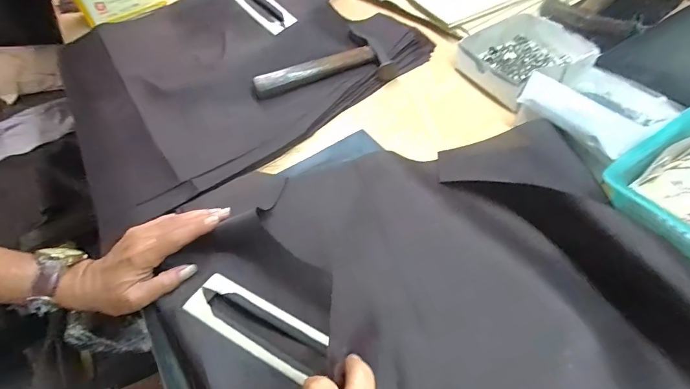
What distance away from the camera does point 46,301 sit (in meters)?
0.32

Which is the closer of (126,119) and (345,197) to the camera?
(345,197)

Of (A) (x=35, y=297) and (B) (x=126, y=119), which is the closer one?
(A) (x=35, y=297)

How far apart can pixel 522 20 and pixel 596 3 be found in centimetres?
17.4

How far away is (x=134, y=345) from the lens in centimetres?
72.0

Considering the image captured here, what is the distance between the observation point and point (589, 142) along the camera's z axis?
384mm

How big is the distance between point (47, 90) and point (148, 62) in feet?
2.63

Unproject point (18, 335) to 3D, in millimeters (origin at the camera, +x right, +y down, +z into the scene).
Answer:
(-895, 386, 1010)

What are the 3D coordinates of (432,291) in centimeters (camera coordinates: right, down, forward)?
(7.3, 8.1, 30.9)

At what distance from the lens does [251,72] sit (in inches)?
20.80

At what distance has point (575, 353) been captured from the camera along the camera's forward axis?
277 millimetres

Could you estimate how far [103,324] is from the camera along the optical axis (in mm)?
702

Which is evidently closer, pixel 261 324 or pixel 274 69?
pixel 261 324

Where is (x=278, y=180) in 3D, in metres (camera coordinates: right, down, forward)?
(-0.076, -0.016, 0.419)

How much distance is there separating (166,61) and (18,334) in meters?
0.95

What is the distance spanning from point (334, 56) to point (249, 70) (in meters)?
0.13

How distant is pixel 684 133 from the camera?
0.38 metres

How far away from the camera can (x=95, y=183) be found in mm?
434

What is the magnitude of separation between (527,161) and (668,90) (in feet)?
0.80

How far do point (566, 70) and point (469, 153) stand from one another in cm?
16.6

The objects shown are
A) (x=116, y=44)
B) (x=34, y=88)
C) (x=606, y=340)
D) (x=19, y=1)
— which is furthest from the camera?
(x=34, y=88)

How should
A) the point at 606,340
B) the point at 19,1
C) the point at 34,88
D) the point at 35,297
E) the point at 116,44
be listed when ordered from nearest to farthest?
the point at 606,340
the point at 35,297
the point at 116,44
the point at 19,1
the point at 34,88

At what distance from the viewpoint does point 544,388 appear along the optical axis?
0.869 feet
